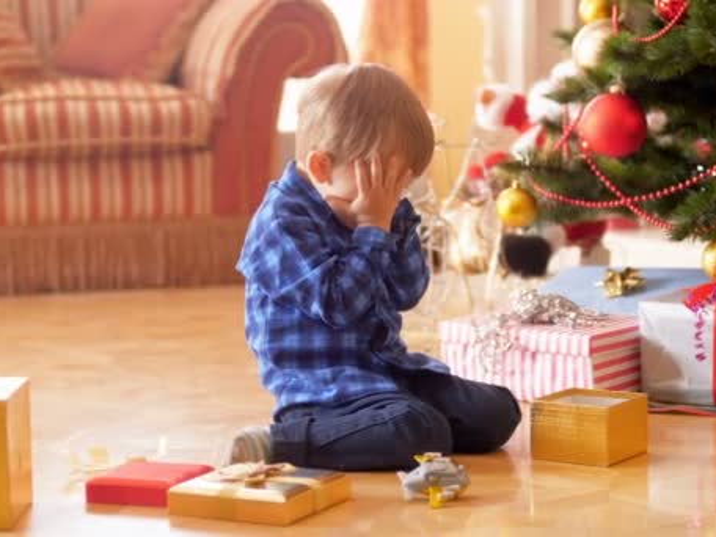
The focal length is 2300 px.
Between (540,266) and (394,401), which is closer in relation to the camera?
(394,401)

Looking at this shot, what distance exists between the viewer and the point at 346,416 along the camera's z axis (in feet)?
8.86

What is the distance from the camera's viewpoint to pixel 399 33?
7.01 metres

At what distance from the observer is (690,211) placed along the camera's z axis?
3.48 metres

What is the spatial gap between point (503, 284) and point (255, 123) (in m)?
0.89

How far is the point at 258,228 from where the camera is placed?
2.78 m

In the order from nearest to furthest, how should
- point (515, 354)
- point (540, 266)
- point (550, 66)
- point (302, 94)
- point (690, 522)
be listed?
point (690, 522) < point (302, 94) < point (515, 354) < point (540, 266) < point (550, 66)

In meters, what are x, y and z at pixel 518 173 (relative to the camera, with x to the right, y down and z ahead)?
(0.27, -0.16, 3.86)

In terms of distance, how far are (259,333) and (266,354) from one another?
0.09 feet

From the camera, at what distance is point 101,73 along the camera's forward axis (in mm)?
6135

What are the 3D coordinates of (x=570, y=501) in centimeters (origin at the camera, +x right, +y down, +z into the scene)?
(23, 25, 246)

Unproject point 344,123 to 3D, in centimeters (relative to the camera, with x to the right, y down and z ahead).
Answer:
(-2, -17, 271)

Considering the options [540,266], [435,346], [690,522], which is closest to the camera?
[690,522]

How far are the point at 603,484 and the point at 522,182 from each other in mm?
1347

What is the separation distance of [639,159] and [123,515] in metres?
1.61

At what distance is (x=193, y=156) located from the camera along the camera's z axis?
5.63 meters

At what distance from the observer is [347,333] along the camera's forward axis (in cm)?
278

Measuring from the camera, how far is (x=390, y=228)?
9.22ft

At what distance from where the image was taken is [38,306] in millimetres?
5051

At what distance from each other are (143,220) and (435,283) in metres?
1.07

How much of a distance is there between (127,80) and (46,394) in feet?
8.10

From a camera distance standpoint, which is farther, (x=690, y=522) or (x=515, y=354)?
(x=515, y=354)

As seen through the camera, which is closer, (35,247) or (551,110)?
(551,110)
